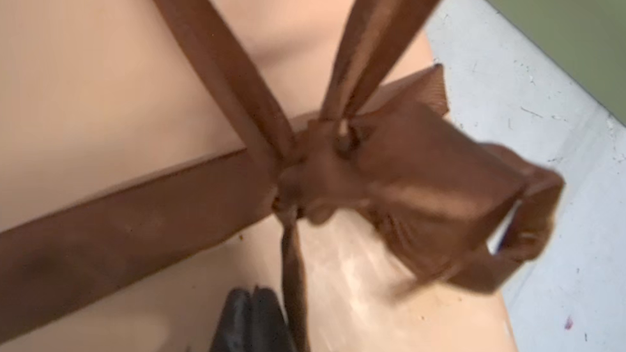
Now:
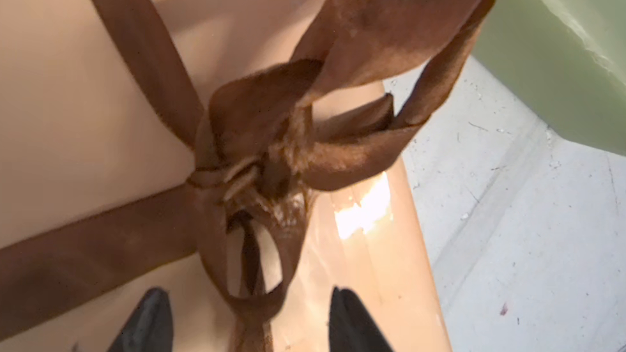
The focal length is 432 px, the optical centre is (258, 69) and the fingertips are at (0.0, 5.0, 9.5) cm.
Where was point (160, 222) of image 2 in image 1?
[189, 202]
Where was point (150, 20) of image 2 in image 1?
out of view
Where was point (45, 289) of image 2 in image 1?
[52, 282]
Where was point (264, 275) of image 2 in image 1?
[305, 267]
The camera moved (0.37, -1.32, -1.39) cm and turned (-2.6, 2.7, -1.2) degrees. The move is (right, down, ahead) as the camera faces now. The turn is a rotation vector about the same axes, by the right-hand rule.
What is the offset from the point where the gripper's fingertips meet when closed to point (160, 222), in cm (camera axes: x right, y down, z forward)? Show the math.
Match in image 1: (189, 202)
Lens distortion: small
Without the rotation = (189, 202) rotated by (2.6, -2.7, 1.2) degrees = (166, 180)
Shift in y = 180 - 222 = -42 px
Pixels from centre = 180 - 69 = 111 px
Depth = (focal length * move down - pixels from centre * move ahead) / shift = (432 * (-1.32) - 111 * (-1.39)) / (-42) = (-570.24 - (-154.29)) / (-42) = -415.95 / (-42) = 9.9 cm
Right of the camera ~ -2.2 cm
Down from the camera ~ 3.3 cm
From the fingertips = (right, down, depth) - fingertips = (-2.2, 3.3, 9.9) - (0.0, 5.0, 9.5) = (-2.2, -1.7, 0.4) cm
Is that point where the fingertips would close? maybe
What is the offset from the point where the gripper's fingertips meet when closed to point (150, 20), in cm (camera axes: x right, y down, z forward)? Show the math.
Match in image 1: out of view, so can't triangulate
Depth ~ 10.4 cm
Right of the camera = (x - centre x) * depth / focal length = (150 - 258) * 10.4 / 432 = -2.6 cm
Down from the camera = (y - centre y) * depth / focal length = (20 - 69) * 10.4 / 432 = -1.2 cm
From the fingertips = (right, down, depth) - fingertips = (-2.6, -1.2, 10.4) - (0.0, 5.0, 9.5) = (-2.6, -6.2, 0.9) cm
Is that point where the fingertips would close? no
